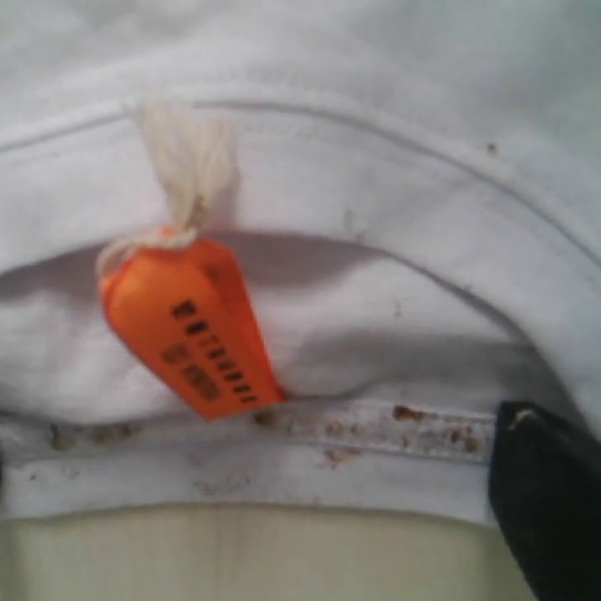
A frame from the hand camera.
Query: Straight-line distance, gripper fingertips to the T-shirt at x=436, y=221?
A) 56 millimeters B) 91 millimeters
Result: A
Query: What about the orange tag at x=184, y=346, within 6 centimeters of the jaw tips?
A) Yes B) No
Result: A
